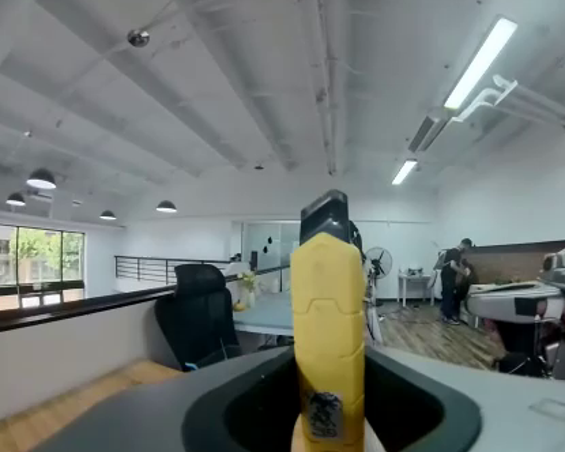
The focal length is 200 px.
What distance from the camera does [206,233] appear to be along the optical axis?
20.848 ft

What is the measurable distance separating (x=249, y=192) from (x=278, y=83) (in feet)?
11.883

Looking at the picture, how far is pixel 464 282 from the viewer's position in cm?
288.7

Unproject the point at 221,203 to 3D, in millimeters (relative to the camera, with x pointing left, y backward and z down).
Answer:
(1859, -6392, -689)

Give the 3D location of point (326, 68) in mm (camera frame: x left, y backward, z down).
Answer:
(-420, -2155, -1897)

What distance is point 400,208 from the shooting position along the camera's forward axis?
498.2 centimetres

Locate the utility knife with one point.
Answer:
[328, 354]

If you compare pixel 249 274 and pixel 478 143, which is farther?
pixel 478 143

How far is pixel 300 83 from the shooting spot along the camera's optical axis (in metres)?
2.819

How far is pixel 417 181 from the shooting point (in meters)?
4.762

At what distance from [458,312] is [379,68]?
4420mm

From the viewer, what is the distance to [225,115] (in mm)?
3928

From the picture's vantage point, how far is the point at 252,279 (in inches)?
71.81

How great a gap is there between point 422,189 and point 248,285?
538.4 centimetres

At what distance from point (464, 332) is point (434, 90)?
12.437 feet

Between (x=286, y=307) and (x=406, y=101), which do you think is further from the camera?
(x=406, y=101)

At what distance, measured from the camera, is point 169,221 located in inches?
265.91

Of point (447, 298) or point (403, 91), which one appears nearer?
point (403, 91)
